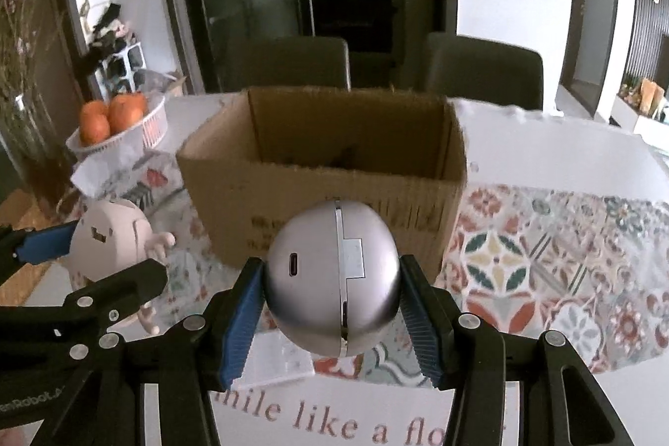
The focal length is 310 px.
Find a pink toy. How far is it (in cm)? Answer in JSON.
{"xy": [110, 240], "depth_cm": 11.7}
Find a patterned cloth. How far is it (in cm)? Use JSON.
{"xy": [573, 240], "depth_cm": 30.6}
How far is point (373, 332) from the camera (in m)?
0.093
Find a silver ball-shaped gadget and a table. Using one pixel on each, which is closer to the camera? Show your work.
Silver ball-shaped gadget: at (333, 280), depth ≈ 9.7 cm
Table: at (547, 145), depth ≈ 47.4 cm
Depths: 9.7 < 47.4
Closer to the camera: silver ball-shaped gadget
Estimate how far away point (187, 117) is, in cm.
67.1
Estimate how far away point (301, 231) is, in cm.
11.0
